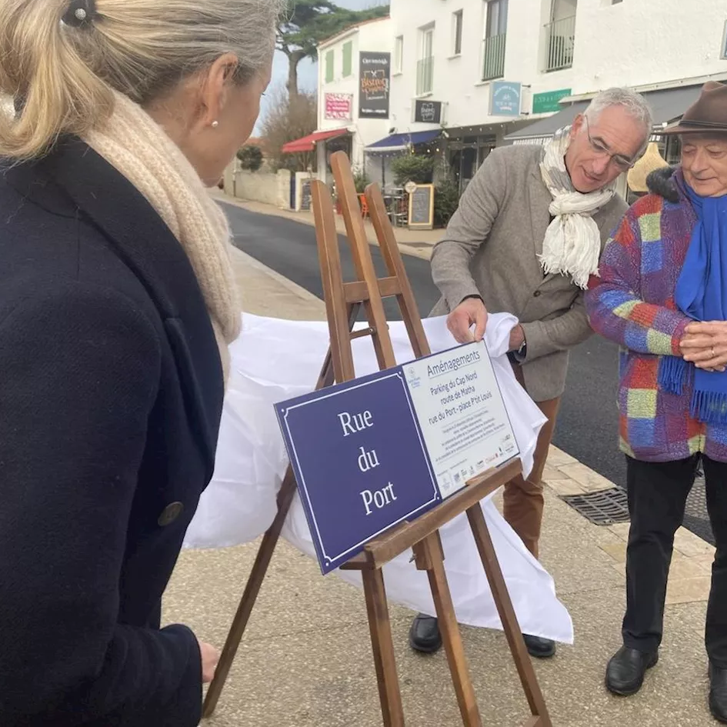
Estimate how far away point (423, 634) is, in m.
2.822
